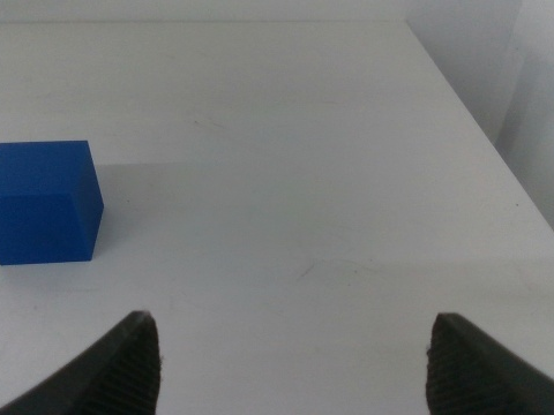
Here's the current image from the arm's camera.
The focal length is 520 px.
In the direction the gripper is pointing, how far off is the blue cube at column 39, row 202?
It's 0.157 m.

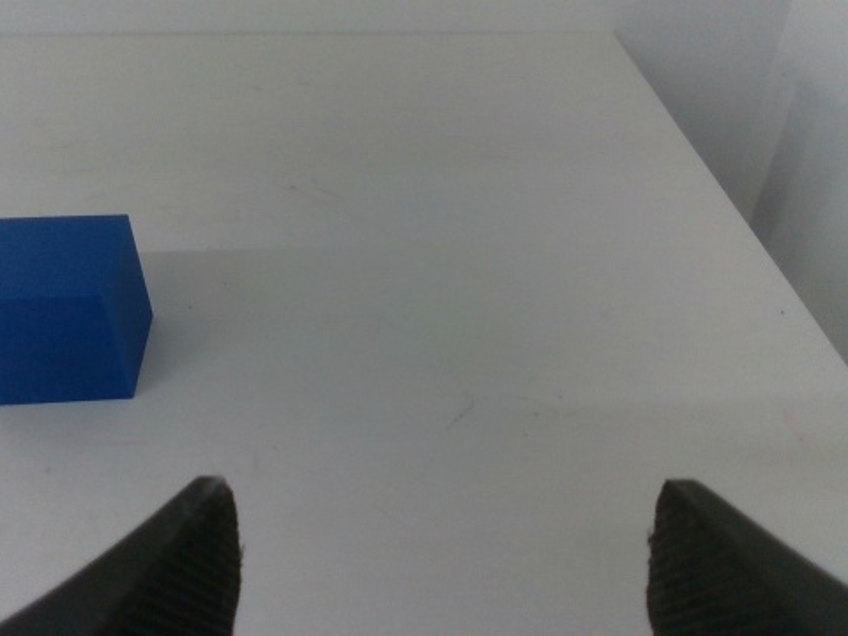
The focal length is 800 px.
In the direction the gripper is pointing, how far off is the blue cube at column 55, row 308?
It's 0.158 m.

